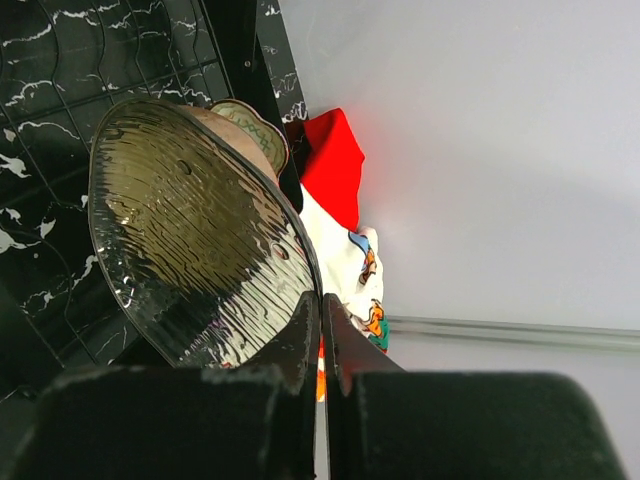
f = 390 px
Q1. Quick one: depth of the spot at pixel (619, 77)? In mm, please. Answer in a sentence.
A1. The distance between the camera and the spot at pixel (619, 77) comes out to 434 mm.

Q2. What depth does the camera see the spot at pixel (262, 214) at? In mm, please. Answer in a sentence.
A2. The spot at pixel (262, 214) is at a depth of 176 mm.

Q3. Distance from camera: which is greater, the spot at pixel (394, 63) or the spot at pixel (265, 353)? Answer in a sentence.
A3. For the spot at pixel (394, 63) versus the spot at pixel (265, 353), the deeper object is the spot at pixel (394, 63).

Q4. How far away from the viewer does the spot at pixel (604, 165) sit? In mm, please. Answer in a sentence.
A4. The camera sees the spot at pixel (604, 165) at a depth of 486 mm.

Q5. Work out how far the spot at pixel (567, 215) is from the camera's viewpoint. In mm, please. Answer in a sentence.
A5. The spot at pixel (567, 215) is at a depth of 536 mm.

Q6. From where this photo was taken, how far away is the spot at pixel (357, 226)? In mm, please. Answer in a sentence.
A6. Seen from the camera, the spot at pixel (357, 226) lies at a depth of 675 mm.

